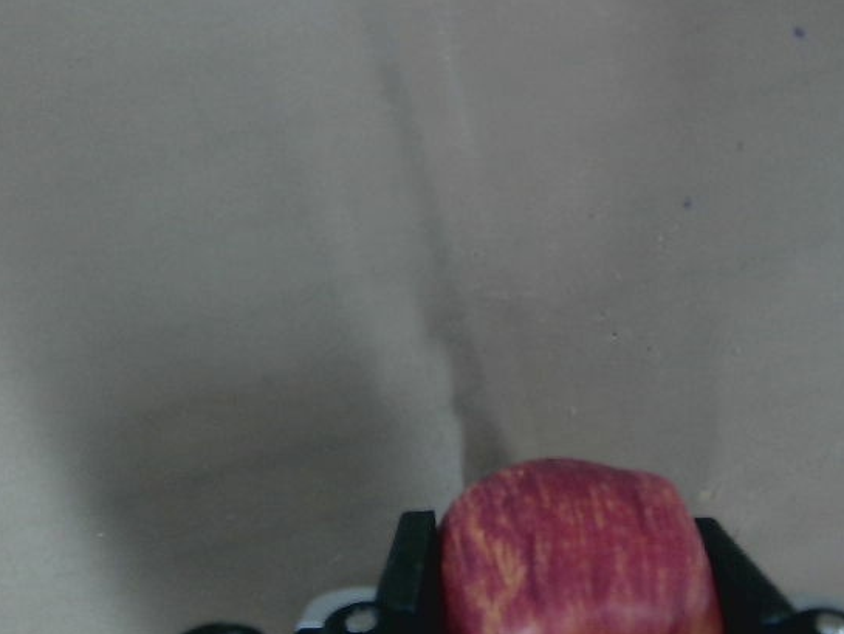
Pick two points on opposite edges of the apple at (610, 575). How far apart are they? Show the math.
Physical span ≈ 4.8 cm
Edge pixels: (442, 575), (710, 575)
Span in the image = 710 - 442 = 268 px
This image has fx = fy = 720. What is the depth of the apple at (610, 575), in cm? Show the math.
Distance = focal length * physical span / span in the image = 720 * 4.8 / 268 = 12.9 cm
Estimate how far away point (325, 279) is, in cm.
18.1
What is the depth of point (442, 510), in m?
0.194
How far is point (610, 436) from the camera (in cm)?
19.3
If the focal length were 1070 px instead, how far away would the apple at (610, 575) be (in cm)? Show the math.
Distance = focal length * physical span / span in the image = 1070 * 4.8 / 268 = 19.2 cm
